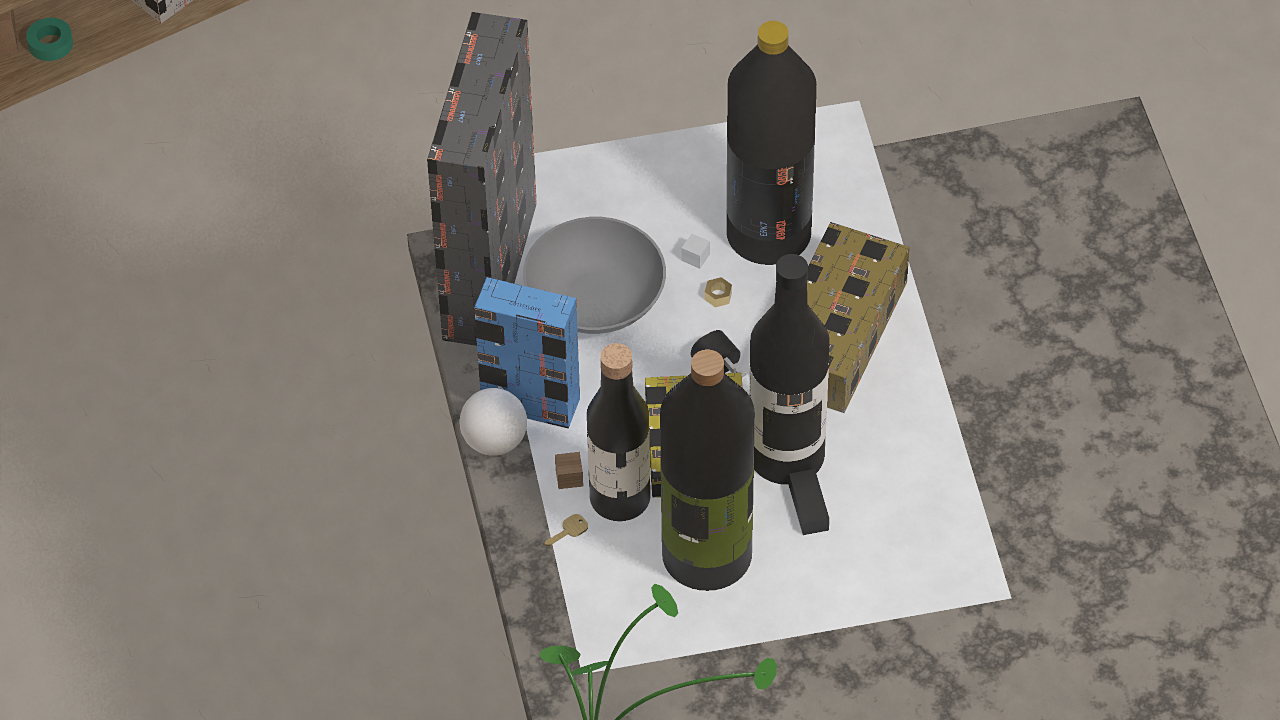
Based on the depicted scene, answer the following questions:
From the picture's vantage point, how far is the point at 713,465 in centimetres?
379.0

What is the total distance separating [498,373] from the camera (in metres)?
4.035

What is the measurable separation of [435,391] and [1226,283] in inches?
39.14

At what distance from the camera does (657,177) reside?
4.267 metres

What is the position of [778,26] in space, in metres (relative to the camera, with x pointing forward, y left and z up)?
(3.977, -0.135, 0.324)

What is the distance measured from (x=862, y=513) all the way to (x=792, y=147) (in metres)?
0.369

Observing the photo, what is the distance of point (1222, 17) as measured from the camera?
5361 mm

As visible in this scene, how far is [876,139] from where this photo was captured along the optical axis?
5244mm

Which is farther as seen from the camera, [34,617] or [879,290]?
[34,617]

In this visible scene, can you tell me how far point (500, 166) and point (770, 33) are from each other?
0.293 m

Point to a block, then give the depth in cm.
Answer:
(569, 470), 401.5 cm

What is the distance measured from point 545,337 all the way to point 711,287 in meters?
0.268

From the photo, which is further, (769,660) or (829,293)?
(829,293)

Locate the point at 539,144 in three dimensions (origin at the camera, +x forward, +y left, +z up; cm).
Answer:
(524.6, 12.9, 27.6)

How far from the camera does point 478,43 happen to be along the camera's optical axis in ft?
13.114

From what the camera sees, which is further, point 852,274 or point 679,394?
point 852,274

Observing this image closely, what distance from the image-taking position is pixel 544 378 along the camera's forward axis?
401.8 centimetres

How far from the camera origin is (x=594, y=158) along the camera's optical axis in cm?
428.3
